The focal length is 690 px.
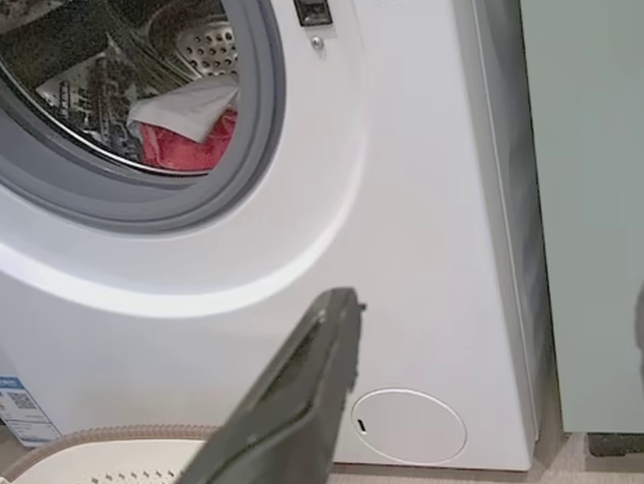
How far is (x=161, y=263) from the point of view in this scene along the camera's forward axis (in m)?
0.65

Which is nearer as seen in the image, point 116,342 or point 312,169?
point 312,169

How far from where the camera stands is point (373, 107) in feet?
1.50

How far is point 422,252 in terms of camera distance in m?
0.52

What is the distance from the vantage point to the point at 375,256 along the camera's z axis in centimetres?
53.5

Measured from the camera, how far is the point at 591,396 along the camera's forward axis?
561mm

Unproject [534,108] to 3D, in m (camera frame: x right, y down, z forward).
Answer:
(0.136, -0.086, 0.421)

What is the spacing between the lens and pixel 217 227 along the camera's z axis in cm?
60.2

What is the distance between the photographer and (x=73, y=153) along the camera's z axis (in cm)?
68.8

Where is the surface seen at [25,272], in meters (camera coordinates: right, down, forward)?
(-0.260, 0.026, 0.692)

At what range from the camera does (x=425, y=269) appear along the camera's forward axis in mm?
528

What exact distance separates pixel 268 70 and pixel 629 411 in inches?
16.14

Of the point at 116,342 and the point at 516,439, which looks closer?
the point at 516,439

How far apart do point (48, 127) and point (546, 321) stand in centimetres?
49.1

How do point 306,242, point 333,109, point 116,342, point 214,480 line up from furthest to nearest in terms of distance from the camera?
point 116,342, point 306,242, point 333,109, point 214,480

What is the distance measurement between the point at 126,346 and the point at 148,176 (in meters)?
0.16

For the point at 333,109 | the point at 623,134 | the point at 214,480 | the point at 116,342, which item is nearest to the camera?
the point at 214,480

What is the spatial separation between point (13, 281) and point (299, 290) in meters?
0.28

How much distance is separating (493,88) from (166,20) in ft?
1.69

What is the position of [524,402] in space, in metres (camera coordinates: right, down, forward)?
(0.180, 0.146, 0.596)

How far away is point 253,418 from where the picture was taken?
0.08m

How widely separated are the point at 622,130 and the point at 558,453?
15.71 inches

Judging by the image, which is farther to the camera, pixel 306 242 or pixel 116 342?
pixel 116 342
